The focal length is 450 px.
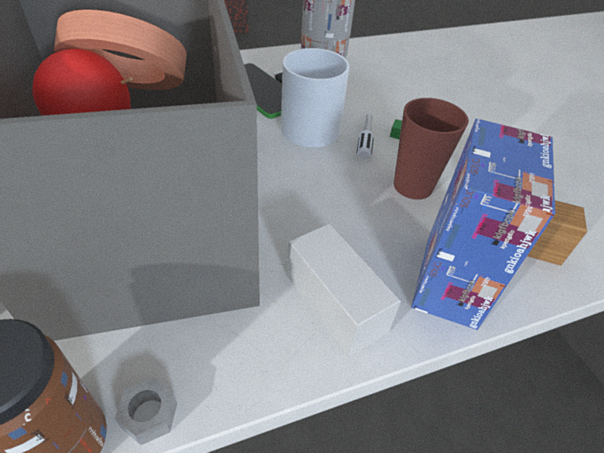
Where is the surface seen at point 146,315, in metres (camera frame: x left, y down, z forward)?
(0.139, 0.079, 0.399)

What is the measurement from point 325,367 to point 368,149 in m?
0.303

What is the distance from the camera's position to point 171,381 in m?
0.375

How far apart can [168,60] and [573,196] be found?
1.673 ft

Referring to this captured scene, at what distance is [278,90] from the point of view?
69.3 cm

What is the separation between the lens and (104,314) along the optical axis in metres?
0.384

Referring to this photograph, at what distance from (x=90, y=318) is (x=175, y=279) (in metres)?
0.083

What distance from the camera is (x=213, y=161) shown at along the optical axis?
0.295 m

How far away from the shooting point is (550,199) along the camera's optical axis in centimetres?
32.1

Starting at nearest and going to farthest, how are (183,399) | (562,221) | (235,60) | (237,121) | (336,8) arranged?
1. (237,121)
2. (235,60)
3. (183,399)
4. (562,221)
5. (336,8)

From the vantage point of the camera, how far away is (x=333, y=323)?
0.400m

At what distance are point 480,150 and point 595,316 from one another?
1206mm

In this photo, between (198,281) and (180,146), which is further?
(198,281)

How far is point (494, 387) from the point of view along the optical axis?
1283 mm

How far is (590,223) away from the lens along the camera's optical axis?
21.27 inches

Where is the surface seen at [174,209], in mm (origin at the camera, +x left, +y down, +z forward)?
(91, -12, 317)

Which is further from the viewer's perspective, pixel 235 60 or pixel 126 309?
pixel 126 309

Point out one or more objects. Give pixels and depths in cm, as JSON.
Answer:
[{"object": "nut", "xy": [136, 400], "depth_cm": 35.1}, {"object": "screwdriver", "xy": [365, 140], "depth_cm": 59.7}, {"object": "cup", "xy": [426, 145], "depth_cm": 48.3}]
